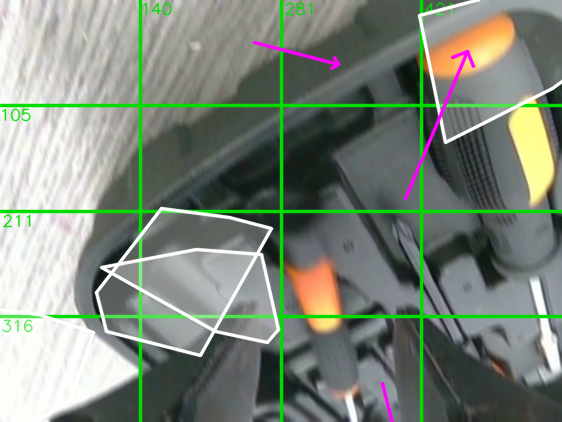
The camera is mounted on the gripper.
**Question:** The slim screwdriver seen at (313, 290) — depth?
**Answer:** 15.7 centimeters

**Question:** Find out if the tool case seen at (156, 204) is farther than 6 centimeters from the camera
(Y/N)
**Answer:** Y

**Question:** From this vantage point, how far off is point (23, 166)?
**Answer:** 14.8 centimeters

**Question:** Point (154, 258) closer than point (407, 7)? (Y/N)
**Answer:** N

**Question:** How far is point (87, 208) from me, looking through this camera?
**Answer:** 16.1 centimeters

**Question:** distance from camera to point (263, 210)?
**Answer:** 14.7 centimeters

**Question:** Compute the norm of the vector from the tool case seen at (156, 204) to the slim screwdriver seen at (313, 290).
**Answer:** 5.5 centimeters

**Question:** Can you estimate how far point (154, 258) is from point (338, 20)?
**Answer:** 7.9 centimeters

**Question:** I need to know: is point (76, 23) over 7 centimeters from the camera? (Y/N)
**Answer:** Y

